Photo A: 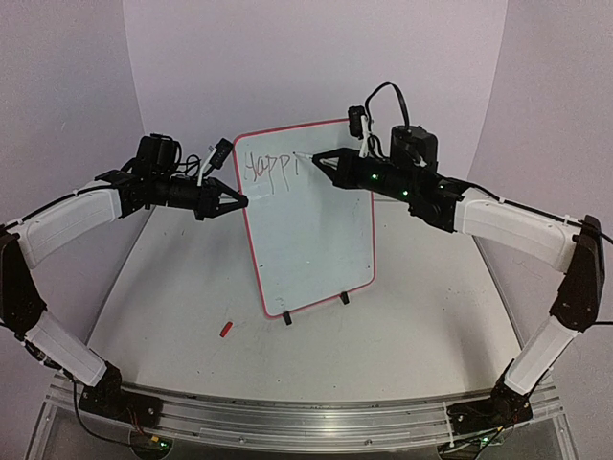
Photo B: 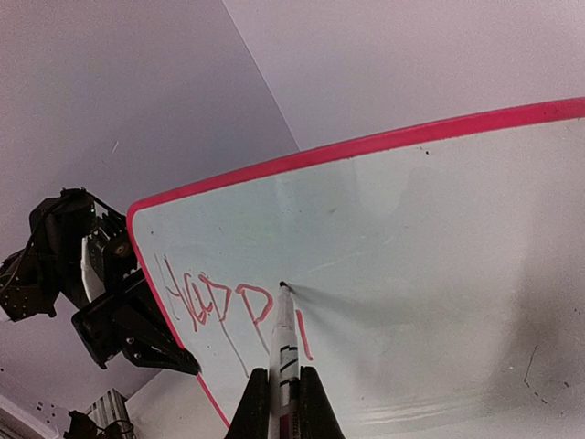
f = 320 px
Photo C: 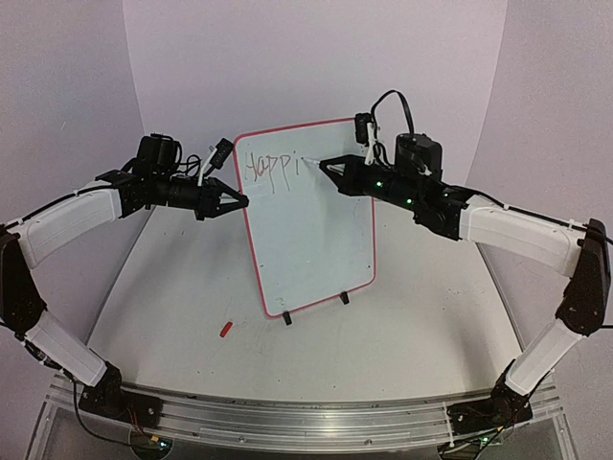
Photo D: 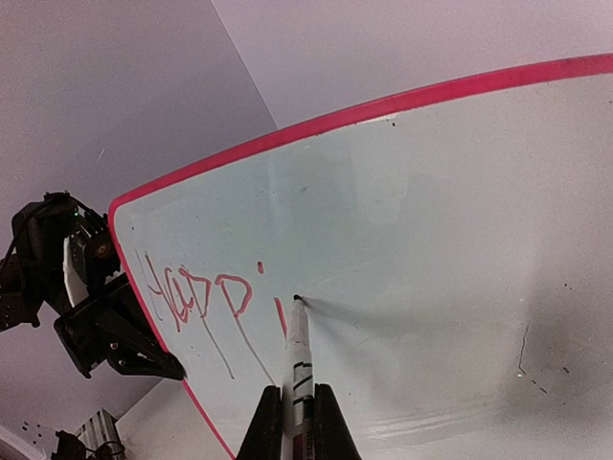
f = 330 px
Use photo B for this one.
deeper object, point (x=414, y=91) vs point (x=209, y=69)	point (x=209, y=69)
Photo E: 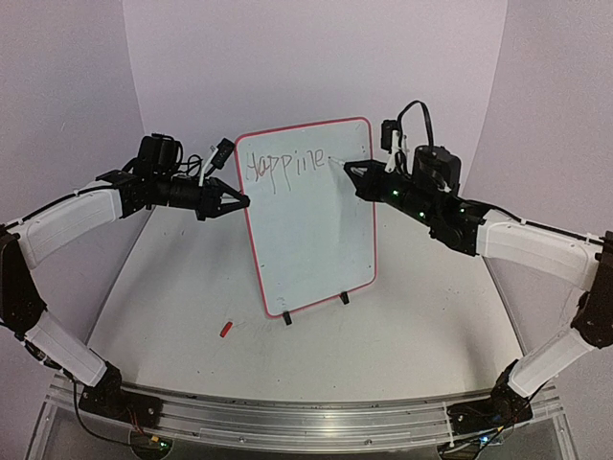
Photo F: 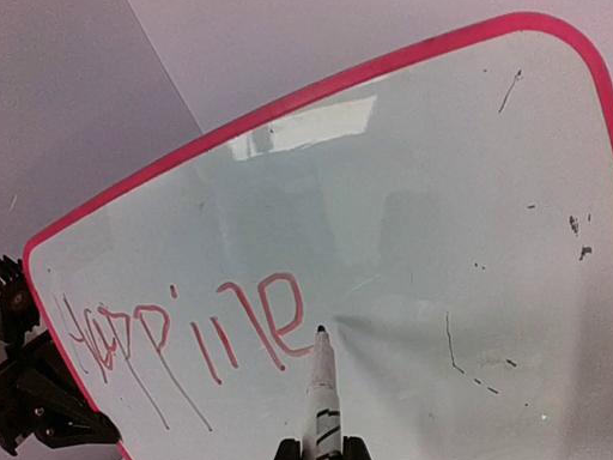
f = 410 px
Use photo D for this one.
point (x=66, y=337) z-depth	21.2 centimetres
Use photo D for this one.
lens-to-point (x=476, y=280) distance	10.5 centimetres
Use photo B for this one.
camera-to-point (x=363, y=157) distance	10.5 centimetres
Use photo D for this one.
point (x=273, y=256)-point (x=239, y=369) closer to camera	point (x=273, y=256)
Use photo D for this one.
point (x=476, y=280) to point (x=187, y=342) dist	17.5 centimetres
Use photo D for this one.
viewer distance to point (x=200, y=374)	20.8 centimetres
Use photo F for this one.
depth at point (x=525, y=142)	11.5 centimetres
